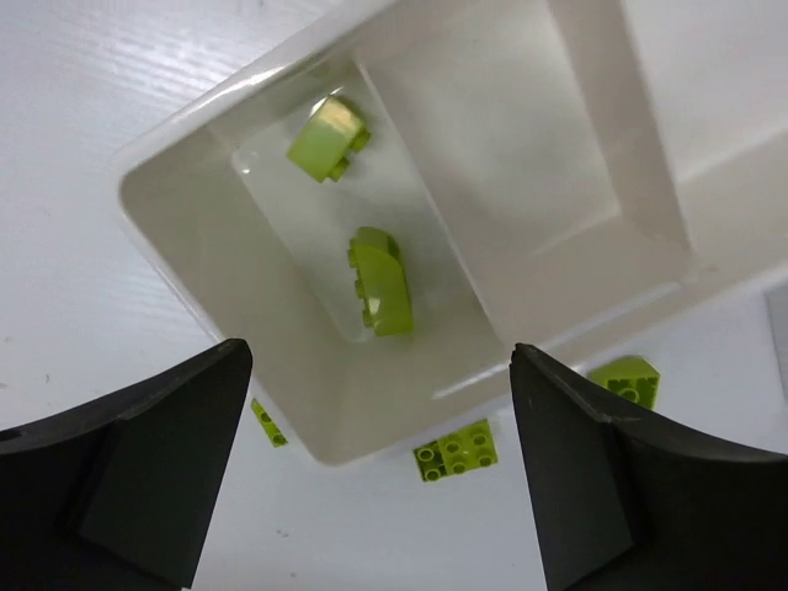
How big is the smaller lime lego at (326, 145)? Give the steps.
True size: about 3.2 cm
Edge pixels: (306, 171), (354, 110)
Size in the image = sqrt((354 - 306)^2 + (171 - 110)^2) = 78 px
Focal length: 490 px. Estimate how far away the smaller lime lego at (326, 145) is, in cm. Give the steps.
Distance = focal length * true size / size in the image = 490 * 3.2 / 78 = 20.1 cm
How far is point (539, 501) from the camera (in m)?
0.118
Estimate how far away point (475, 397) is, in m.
0.187
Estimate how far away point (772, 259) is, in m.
0.172
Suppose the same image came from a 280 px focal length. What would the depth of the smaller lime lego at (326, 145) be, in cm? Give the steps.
Distance = focal length * true size / size in the image = 280 * 3.2 / 78 = 11.5 cm
